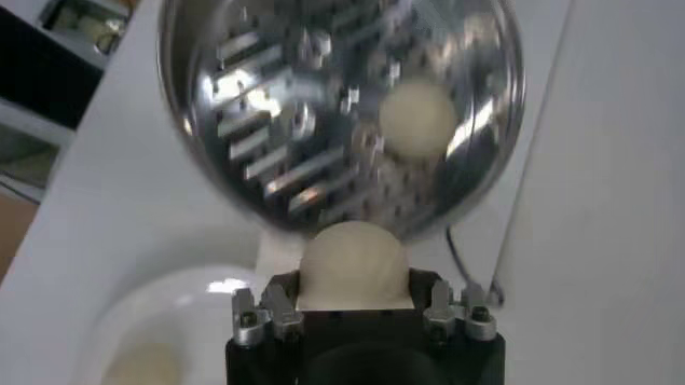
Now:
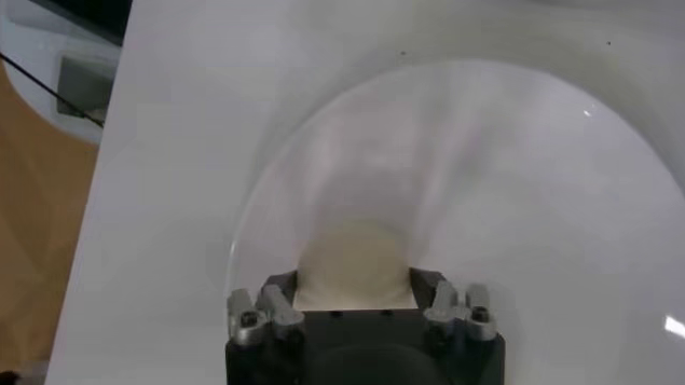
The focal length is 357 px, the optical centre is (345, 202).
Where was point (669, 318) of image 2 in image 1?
out of view
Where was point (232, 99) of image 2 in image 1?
[99, 263]
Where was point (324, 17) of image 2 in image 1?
[165, 222]
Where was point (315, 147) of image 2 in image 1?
[140, 303]
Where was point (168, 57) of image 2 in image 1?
[63, 232]
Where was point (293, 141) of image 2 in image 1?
[126, 300]
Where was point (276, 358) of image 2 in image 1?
on the gripper
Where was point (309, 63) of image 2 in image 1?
[151, 247]
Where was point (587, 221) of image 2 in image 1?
hidden
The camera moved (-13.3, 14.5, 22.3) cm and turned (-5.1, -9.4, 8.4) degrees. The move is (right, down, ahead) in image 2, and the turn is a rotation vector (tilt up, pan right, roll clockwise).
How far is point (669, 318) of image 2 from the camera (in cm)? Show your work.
Match in image 1: out of view, so can't triangulate
Depth ≈ 24.5 cm
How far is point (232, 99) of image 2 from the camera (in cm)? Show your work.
Match in image 1: (99, 263)
Lens distortion: small
Corrected for the turn = (99, 263) rotated by (5.1, 9.4, -8.4) degrees = (188, 254)
Parallax in y = 254 - 99 = 155 px
Pixels from centre = 254 - 202 = 52 px
Depth = (focal length · move down - pixels from centre · move ahead) / parallax = (357 · 14.5 - 52 · 22.3) / 155 = (5176.5 - 1159.6) / 155 = 4016.9 / 155 = 25.9 cm
